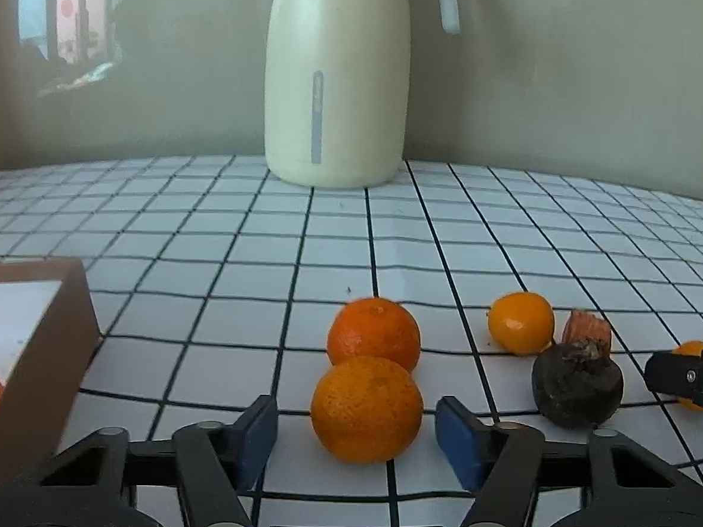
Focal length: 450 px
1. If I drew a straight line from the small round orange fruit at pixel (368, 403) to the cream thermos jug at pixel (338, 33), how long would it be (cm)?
Roughly 29.7 cm
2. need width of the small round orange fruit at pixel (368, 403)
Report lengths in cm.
Roughly 3.9 cm
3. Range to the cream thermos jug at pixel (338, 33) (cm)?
Roughly 30.9 cm
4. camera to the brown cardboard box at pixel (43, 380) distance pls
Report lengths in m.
Roughly 0.137 m
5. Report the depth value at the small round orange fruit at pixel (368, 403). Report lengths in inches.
Roughly 5.6 in
